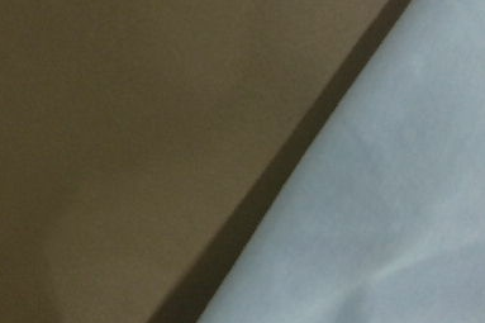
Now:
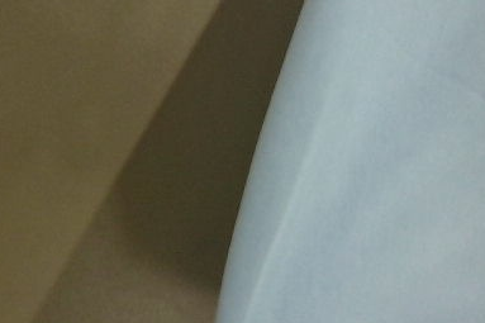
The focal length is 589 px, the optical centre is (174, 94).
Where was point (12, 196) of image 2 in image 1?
[34, 255]
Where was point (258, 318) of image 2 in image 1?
out of view
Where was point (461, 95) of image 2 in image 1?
out of view
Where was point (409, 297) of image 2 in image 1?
out of view
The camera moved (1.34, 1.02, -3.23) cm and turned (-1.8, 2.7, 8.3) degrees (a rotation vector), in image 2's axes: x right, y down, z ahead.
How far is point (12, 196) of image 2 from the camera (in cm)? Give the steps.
In image 1: (34, 255)
Lens distortion: small
With the camera's turn undone = (34, 255) rotated by (1.8, -2.7, -8.3) degrees = (29, 258)
Shift in y = 258 - 196 = 62 px
Pixels from centre = 258 - 94 = 164 px
Depth = (focal length * move down - pixels from centre * move ahead) / shift = (589 * 1.02 - 164 * (-3.23)) / 62 = (600.78 - (-529.72)) / 62 = 1130.5 / 62 = 18.2 cm
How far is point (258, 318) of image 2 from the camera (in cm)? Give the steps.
In image 1: out of view, so can't triangulate
Estimated depth ≈ 17.3 cm
